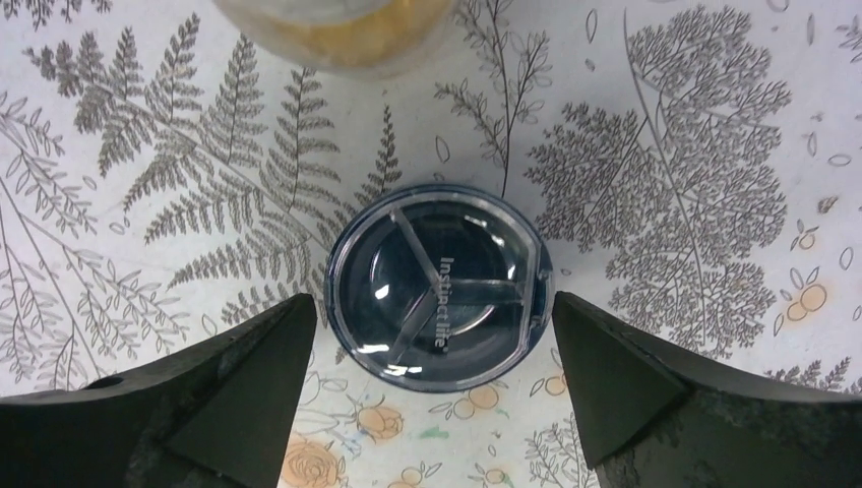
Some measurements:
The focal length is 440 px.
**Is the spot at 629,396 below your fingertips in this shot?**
Yes.

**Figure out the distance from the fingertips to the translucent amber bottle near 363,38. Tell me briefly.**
From the end effector fingertips to the translucent amber bottle near 363,38 it is 8.6 cm.

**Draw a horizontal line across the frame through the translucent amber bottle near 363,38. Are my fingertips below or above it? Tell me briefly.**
In the frame, the fingertips are below the translucent amber bottle near 363,38.

